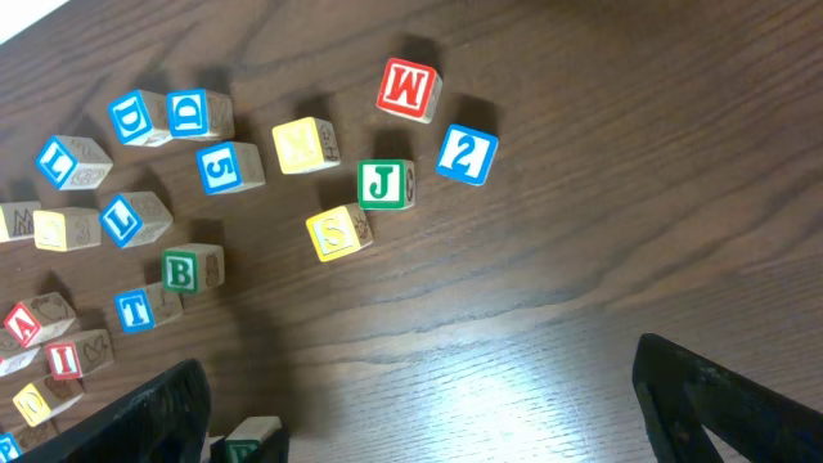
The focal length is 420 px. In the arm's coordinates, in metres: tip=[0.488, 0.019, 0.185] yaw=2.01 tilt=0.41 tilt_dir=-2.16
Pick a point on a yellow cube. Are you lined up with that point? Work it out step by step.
Yellow cube: pixel (338, 226)
Spot straight below the gripper: (472, 260)
Offset right in the picture ≈ -0.082 m
Offset up in the picture ≈ 0.024 m
Picture right, in the arm's axes = (cos(yaw), sin(yaw)) = (cos(2.01), sin(2.01)) = (-0.425, 0.905)
Picture up, in the arm's axes = (-sin(yaw), cos(yaw)) = (-0.905, -0.425)
Move = offset right × picture right + offset up × picture up = -0.082 × (-0.425, 0.905) + 0.024 × (-0.905, -0.425) = (0.013, -0.084) m
Goal = tip + move = (0.488, 0.019) + (0.013, -0.084) = (0.501, -0.065) m
Distance to move = √(0.013² + (-0.084)²) = 0.085 m
Lined up (within 0.02 m)? 0.085 ≥ 0.02, so no
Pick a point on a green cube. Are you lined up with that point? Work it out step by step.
Green cube: pixel (387, 192)
Spot straight below the gripper: (472, 260)
Offset right in the picture ≈ -0.049 m
Offset up in the picture ≈ 0.045 m
Picture right, in the arm's axes = (cos(yaw), sin(yaw)) = (cos(2.01), sin(2.01)) = (-0.425, 0.905)
Picture up, in the arm's axes = (-sin(yaw), cos(yaw)) = (-0.905, -0.425)
Move = offset right × picture right + offset up × picture up = -0.049 × (-0.425, 0.905) + 0.045 × (-0.905, -0.425) = (-0.020, -0.063) m
Goal = tip + move = (0.488, 0.019) + (-0.020, -0.063) = (0.468, -0.044) m
Distance to move = √((-0.020)² + (-0.063)²) = 0.066 m
Lined up (within 0.02 m)? 0.066 ≥ 0.02, so no
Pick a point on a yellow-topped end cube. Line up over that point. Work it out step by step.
Yellow-topped end cube: pixel (30, 403)
Spot straight below the gripper: (472, 260)
Offset right in the picture ≈ -0.362 m
Offset up in the picture ≈ -0.131 m
Picture right, in the arm's axes = (cos(yaw), sin(yaw)) = (cos(2.01), sin(2.01)) = (-0.425, 0.905)
Picture up, in the arm's axes = (-sin(yaw), cos(yaw)) = (-0.905, -0.425)
Move = offset right × picture right + offset up × picture up = -0.362 × (-0.425, 0.905) + (-0.131) × (-0.905, -0.425) = (0.272, -0.272) m
Goal = tip + move = (0.488, 0.019) + (0.272, -0.272) = (0.760, -0.253) m
Distance to move = √(0.272² + (-0.272)²) = 0.385 m
Lined up to begin with (within 0.02 m)? 0.385 ≥ 0.02, so no
